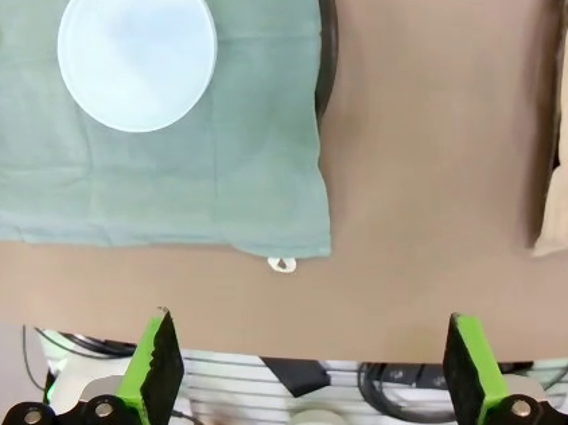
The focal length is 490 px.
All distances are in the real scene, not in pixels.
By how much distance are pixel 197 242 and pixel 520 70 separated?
30.0 centimetres

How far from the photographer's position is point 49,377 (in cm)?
71.1

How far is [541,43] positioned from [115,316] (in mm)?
462

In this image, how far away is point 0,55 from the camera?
0.358m

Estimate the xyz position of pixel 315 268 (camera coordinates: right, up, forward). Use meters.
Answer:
(0.027, -0.048, 0.420)

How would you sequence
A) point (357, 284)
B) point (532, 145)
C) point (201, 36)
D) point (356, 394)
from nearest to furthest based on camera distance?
point (201, 36) < point (532, 145) < point (357, 284) < point (356, 394)

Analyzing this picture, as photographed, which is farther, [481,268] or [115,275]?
[115,275]

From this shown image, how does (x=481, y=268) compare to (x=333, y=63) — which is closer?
(x=333, y=63)

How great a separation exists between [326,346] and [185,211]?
190mm

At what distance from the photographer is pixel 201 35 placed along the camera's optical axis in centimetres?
28.7

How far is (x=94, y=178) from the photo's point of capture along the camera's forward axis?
1.286 feet

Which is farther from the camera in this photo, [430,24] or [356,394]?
[356,394]

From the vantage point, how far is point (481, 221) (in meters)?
0.383

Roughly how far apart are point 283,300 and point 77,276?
0.207 meters

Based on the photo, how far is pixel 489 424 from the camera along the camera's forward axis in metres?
0.089

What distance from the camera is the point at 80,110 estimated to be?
14.63 inches

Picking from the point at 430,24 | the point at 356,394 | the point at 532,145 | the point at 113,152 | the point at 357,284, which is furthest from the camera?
the point at 356,394

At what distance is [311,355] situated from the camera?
1.526ft

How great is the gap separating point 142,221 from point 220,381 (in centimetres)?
38.1

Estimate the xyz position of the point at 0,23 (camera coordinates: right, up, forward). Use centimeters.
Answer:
(-24.5, 15.8, 34.7)

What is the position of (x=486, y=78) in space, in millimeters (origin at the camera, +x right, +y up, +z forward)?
(151, 99, 332)

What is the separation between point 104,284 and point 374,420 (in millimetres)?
467

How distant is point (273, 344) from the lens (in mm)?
464
